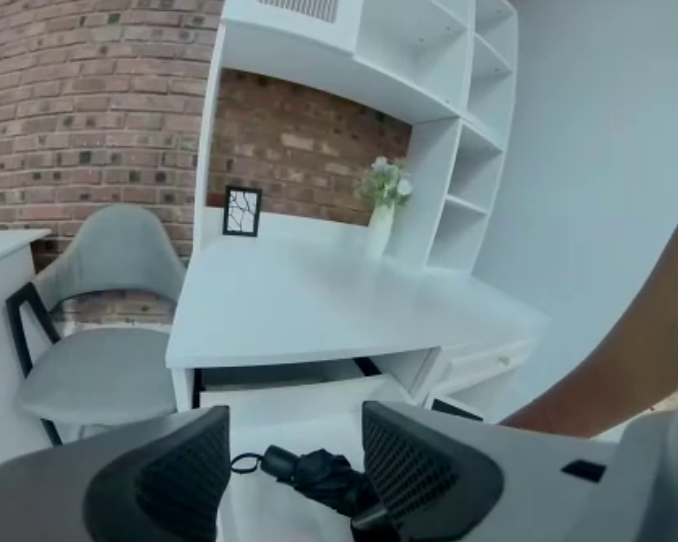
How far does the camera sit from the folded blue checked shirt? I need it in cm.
I can't answer that: there isn't a folded blue checked shirt in the photo.
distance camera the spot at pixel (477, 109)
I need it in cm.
I'd say 89 cm.
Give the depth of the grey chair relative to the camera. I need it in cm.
It's about 45 cm away.
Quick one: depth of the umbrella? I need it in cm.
I'd say 25 cm.
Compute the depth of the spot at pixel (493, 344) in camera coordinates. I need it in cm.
49 cm from the camera.
